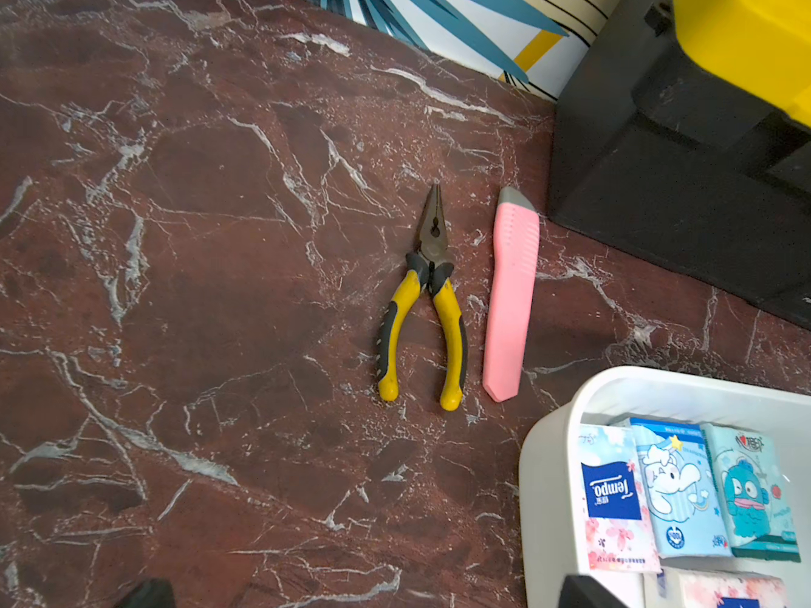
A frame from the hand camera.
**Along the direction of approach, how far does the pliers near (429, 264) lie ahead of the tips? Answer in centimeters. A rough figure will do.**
approximately 21 centimeters

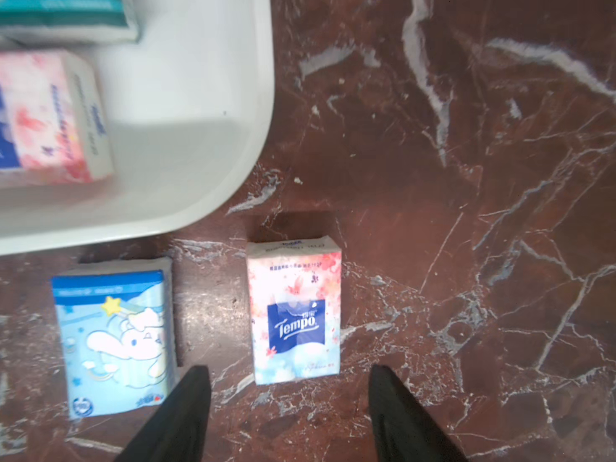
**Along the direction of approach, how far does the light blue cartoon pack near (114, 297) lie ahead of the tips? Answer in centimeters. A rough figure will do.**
approximately 5 centimeters

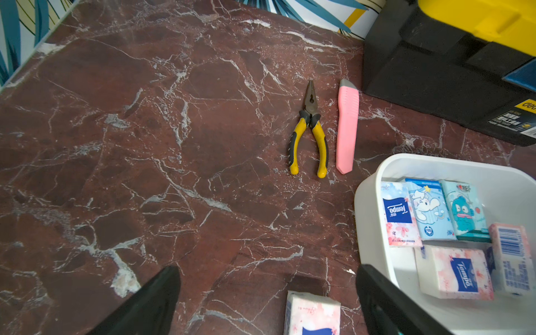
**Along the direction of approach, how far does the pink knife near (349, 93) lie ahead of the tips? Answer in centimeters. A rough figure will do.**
approximately 26 centimeters

